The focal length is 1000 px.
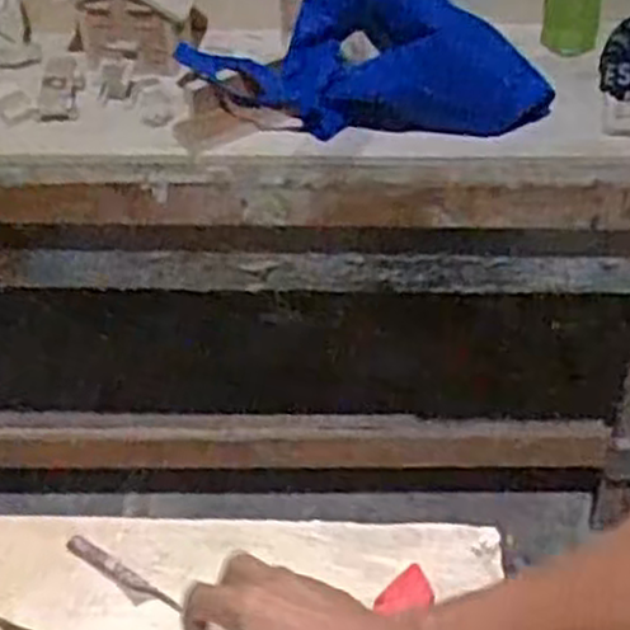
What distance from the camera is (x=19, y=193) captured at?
110.0cm

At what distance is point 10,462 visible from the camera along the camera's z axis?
1.53 metres

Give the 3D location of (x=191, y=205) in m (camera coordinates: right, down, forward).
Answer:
(-0.138, -0.123, 1.100)

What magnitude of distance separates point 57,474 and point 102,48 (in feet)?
2.40

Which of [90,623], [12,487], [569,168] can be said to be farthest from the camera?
[12,487]

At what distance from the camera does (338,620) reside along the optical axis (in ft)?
1.82

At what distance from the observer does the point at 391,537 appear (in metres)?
0.74

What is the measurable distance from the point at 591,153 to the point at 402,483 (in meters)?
0.71

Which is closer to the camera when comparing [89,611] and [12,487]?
[89,611]

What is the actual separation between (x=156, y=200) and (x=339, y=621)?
64.4 centimetres

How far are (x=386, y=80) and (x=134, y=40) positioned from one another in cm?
29.8

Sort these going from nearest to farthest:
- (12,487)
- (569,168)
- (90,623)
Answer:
(90,623) < (569,168) < (12,487)

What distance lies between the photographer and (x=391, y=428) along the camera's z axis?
149.7cm

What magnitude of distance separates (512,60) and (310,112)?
0.24 meters

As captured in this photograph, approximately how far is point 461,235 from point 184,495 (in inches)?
30.17

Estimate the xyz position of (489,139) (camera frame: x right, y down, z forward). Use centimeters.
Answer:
(19.2, -19.5, 109.6)

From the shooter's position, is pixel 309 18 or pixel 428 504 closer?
pixel 309 18

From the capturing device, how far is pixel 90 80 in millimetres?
1137

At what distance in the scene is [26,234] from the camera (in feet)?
3.76

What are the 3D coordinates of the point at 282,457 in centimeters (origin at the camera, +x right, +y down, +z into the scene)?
(-4.9, 21.1, 150.6)

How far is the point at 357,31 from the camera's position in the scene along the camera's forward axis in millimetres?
1130

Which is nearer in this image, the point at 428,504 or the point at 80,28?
the point at 80,28

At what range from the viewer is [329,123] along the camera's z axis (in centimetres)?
111.3
